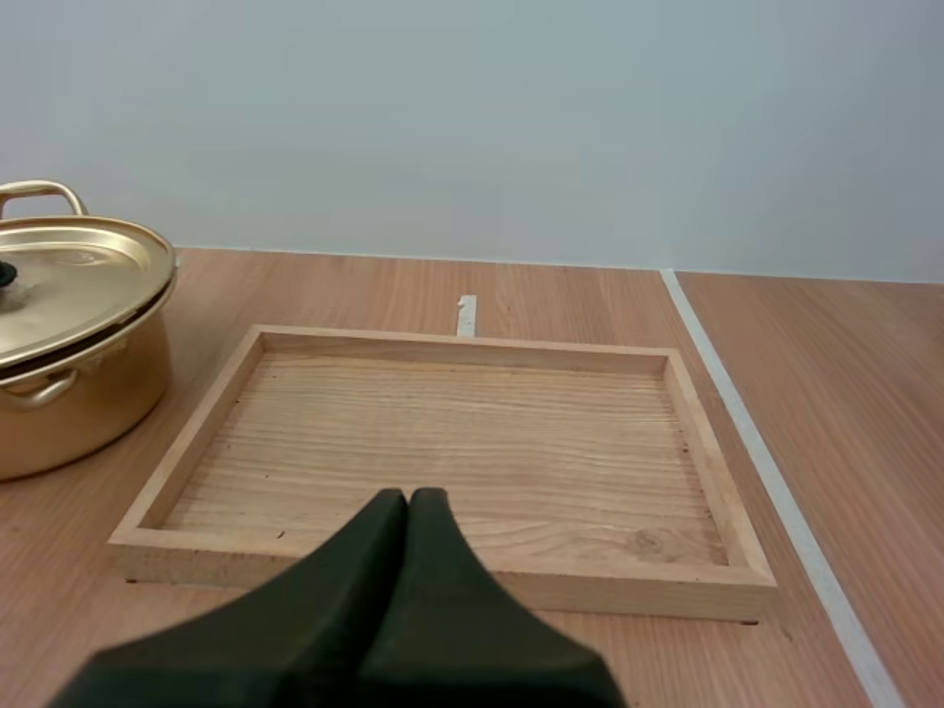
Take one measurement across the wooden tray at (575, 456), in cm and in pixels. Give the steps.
Real size ~ 26.0 cm
Edges: (166, 452), (735, 487)
Size in the image = sqrt((735 - 166)**2 + (487 - 452)**2) = 570 px
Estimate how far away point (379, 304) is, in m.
0.42
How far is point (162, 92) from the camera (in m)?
0.41
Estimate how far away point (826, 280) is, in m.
0.48
